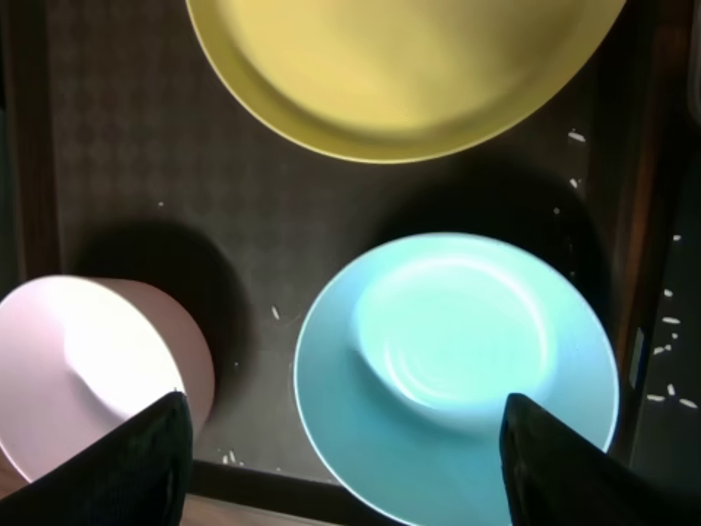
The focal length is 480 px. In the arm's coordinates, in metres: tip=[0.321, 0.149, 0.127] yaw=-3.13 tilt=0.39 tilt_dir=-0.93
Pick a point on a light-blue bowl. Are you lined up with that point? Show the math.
Light-blue bowl: pixel (450, 326)
Where the gripper would land: (408, 304)
Gap right in the image ~ 0.020 m
Gap up in the image ~ -0.009 m
Image right, in the arm's axes = (cos(yaw), sin(yaw)) = (cos(-3.13), sin(-3.13)) = (-1.000, -0.012)
Image up, in the arm's axes = (-sin(yaw), cos(yaw)) = (0.012, -1.000)
Move = gap right * image right + gap up * image up = 0.020 * (-1.000, -0.012) + (-0.009) * (0.012, -1.000) = (-0.020, 0.009) m
Goal = tip + move = (0.321, 0.149) + (-0.020, 0.009) = (0.301, 0.158) m
Length of the move = sqrt((-0.020)**2 + 0.009**2) = 0.022 m
Lined up (within 0.02 m)? 0.022 >= 0.02, so no
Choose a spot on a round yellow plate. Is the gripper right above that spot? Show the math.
Round yellow plate: pixel (389, 81)
Where the gripper would land: (408, 304)
Gap right in the image ~ -0.010 m
Gap up in the image ~ 0.100 m
Image right, in the arm's axes = (cos(yaw), sin(yaw)) = (cos(-3.13), sin(-3.13)) = (-1.000, -0.012)
Image up, in the arm's axes = (-sin(yaw), cos(yaw)) = (0.012, -1.000)
Move = gap right * image right + gap up * image up = -0.010 * (-1.000, -0.012) + 0.100 * (0.012, -1.000) = (0.011, -0.100) m
Goal = tip + move = (0.321, 0.149) + (0.011, -0.100) = (0.332, 0.049) m
Length of the move = sqrt(0.011**2 + (-0.100)**2) = 0.101 m
Lined up (within 0.02 m)? 0.101 >= 0.02, so no
